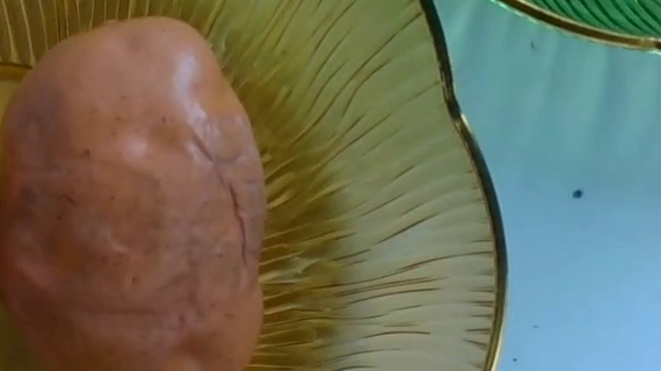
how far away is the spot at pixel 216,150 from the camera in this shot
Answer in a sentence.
The camera is 8.9in from the spot at pixel 216,150.
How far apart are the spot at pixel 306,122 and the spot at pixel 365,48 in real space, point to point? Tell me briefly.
Roughly 1.0in.
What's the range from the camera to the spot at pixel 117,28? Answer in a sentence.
It's about 9.0in away.
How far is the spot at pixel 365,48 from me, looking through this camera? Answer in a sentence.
The spot at pixel 365,48 sits about 10.6in away.
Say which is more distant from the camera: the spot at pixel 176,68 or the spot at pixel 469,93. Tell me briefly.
Probably the spot at pixel 469,93.
